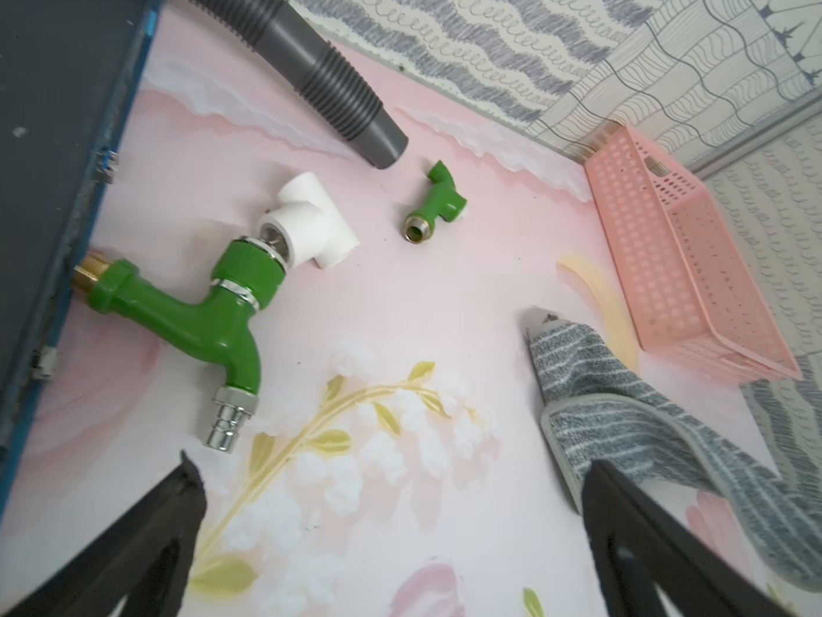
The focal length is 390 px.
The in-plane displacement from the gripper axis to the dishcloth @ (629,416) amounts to 20.5 centimeters to the right and 18.0 centimeters down.
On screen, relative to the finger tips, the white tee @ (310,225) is higher.
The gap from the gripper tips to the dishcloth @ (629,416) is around 33.0 centimeters.
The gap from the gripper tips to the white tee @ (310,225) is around 19.4 centimeters.
